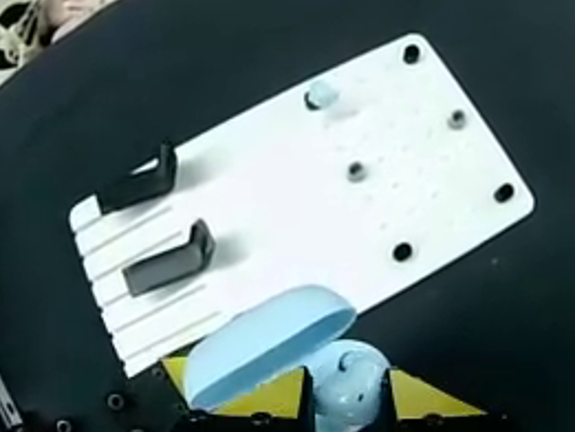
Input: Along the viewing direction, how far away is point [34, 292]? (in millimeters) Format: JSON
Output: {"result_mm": 326}
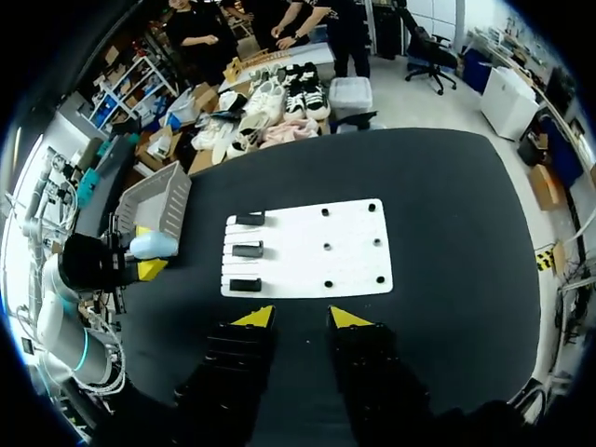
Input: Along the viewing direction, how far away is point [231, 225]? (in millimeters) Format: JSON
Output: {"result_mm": 379}
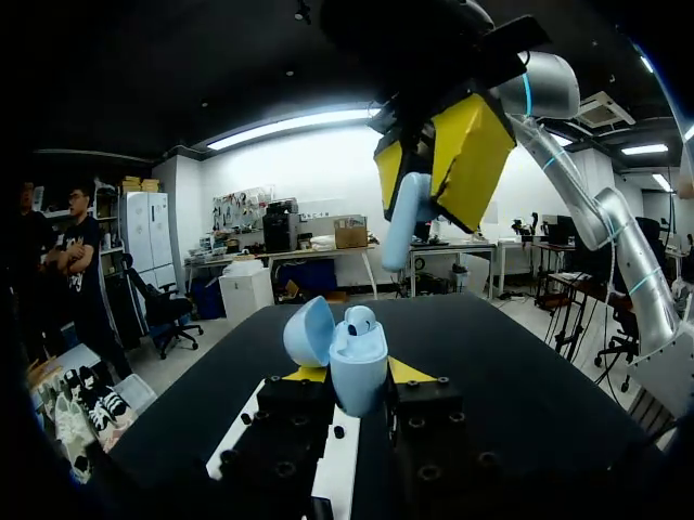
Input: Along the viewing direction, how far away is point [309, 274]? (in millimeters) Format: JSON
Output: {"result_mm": 2702}
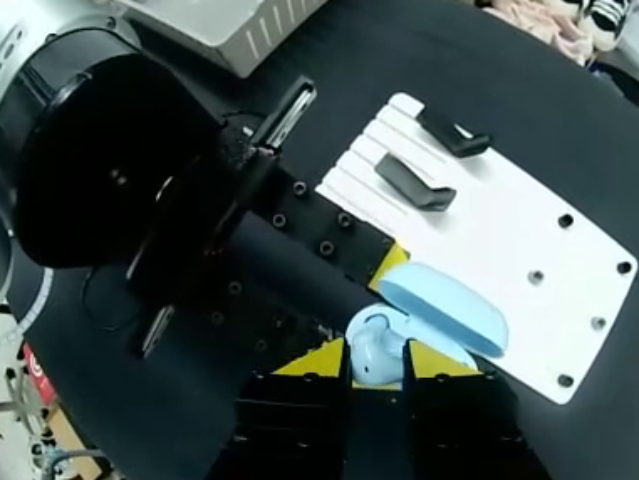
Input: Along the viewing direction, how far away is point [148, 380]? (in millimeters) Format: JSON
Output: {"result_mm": 317}
